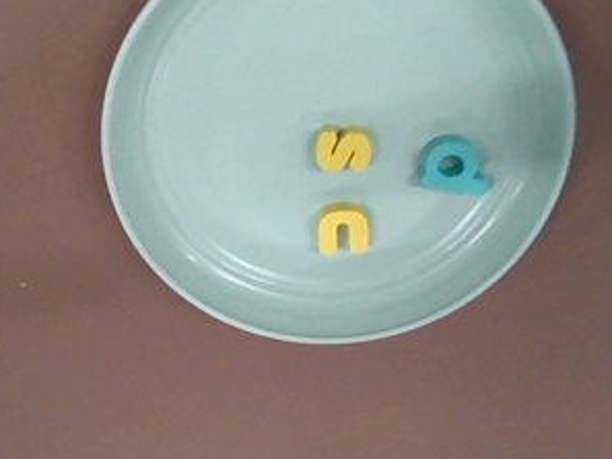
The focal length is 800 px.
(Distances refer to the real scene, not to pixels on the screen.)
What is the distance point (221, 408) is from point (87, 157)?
0.531 feet

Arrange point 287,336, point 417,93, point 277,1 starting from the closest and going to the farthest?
point 277,1 < point 417,93 < point 287,336

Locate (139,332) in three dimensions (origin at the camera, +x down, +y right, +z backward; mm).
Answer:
(54, -87, -412)

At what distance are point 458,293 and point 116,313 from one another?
171mm

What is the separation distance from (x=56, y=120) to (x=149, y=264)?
78mm

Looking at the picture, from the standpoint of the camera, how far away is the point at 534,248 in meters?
0.40

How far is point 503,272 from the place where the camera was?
1.208 feet

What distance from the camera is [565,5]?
1.109ft

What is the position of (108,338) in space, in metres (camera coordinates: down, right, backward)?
(0.057, -0.104, -0.414)

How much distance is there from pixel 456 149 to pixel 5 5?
204mm

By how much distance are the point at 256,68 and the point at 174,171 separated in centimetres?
6.1

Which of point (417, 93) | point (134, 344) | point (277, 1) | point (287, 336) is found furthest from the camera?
point (134, 344)

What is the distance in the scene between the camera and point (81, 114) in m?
0.35

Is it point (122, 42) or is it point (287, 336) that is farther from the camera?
point (287, 336)

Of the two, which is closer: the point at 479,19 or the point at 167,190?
the point at 479,19

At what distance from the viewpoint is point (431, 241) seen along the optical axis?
0.38 m

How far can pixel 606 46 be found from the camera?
34.7 centimetres

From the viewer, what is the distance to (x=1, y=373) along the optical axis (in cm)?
42.3

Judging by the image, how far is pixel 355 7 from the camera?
0.33 meters

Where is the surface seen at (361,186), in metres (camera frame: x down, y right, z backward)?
(-0.020, 0.025, -0.370)

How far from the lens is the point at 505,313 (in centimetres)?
41.4

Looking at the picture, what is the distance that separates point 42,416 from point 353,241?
206 millimetres

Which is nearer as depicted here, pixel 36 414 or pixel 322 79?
pixel 322 79
